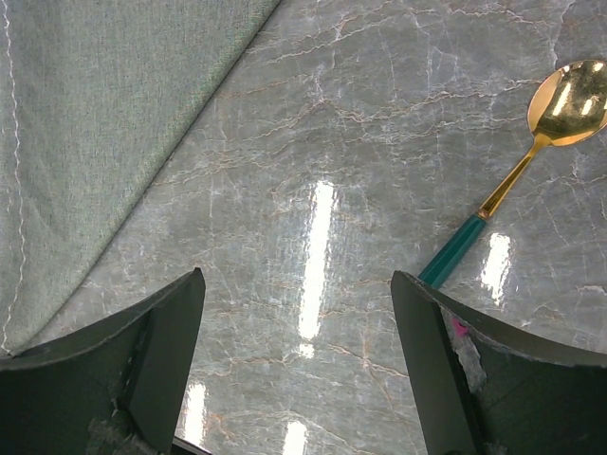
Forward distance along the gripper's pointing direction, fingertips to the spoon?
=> 3.7 inches
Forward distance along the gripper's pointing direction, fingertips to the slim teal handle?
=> 2.3 inches
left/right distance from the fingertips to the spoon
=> Right: 5.7 inches
